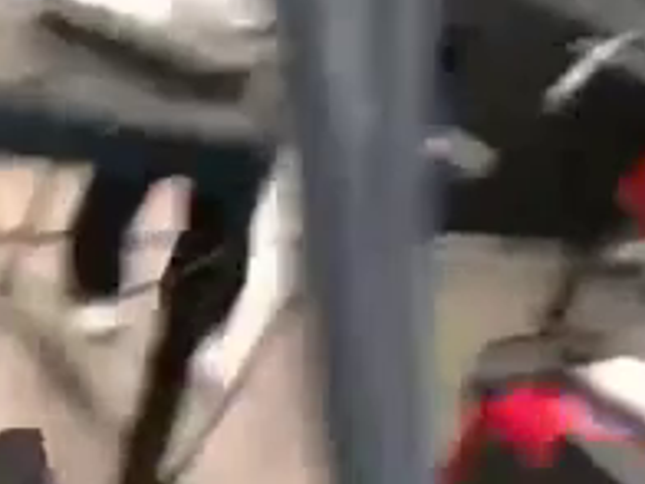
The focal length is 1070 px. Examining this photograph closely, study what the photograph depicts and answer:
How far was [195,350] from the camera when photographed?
1291 mm

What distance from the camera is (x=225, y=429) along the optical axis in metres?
2.371

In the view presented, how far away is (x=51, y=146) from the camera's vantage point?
2.564ft

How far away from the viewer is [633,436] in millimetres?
2074

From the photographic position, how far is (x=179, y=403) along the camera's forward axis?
1.323 m

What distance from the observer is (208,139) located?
2.741 feet
